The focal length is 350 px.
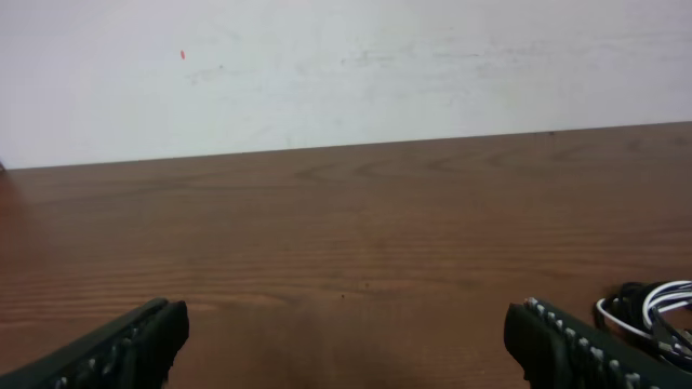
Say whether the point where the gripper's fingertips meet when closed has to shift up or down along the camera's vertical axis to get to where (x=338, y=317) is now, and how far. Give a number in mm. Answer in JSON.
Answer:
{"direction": "down", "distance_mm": 72}

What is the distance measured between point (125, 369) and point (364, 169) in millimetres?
482

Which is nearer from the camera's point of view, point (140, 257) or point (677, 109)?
point (140, 257)

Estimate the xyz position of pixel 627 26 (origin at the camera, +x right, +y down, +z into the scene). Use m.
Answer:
(0.445, -0.270, 0.554)

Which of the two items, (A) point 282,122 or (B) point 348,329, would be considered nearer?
(B) point 348,329

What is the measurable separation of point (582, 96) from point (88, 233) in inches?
30.74

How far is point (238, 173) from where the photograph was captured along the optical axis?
54.8cm

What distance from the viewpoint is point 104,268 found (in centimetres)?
37.2

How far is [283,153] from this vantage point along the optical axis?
1.969 feet

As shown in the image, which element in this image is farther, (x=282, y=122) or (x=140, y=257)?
(x=282, y=122)

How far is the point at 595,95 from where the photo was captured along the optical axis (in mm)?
607

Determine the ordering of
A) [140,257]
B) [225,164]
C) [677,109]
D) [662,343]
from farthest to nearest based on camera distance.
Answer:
[677,109] → [225,164] → [140,257] → [662,343]

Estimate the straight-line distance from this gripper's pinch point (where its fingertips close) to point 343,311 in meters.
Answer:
0.225

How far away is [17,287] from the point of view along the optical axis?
13.95 inches

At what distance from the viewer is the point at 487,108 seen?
0.605 metres

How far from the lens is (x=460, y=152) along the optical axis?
57.2cm

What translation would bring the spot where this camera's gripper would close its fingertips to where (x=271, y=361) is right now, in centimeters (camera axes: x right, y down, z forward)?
(-5.9, 9.5, 17.5)

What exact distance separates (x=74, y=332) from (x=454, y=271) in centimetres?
34.9

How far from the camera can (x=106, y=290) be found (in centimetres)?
34.5

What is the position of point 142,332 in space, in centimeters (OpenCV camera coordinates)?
(-4.3, 2.9, 7.3)

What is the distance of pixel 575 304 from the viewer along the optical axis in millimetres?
302

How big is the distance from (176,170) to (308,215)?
273 millimetres

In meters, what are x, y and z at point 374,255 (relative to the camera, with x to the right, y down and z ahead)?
(0.027, 0.064, 0.371)

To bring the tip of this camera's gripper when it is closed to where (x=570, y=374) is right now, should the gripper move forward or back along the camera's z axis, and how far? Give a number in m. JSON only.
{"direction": "back", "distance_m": 0.028}

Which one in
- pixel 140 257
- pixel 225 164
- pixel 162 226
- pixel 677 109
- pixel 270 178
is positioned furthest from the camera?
pixel 677 109

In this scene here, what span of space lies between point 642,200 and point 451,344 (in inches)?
13.51

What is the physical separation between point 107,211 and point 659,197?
2.360ft
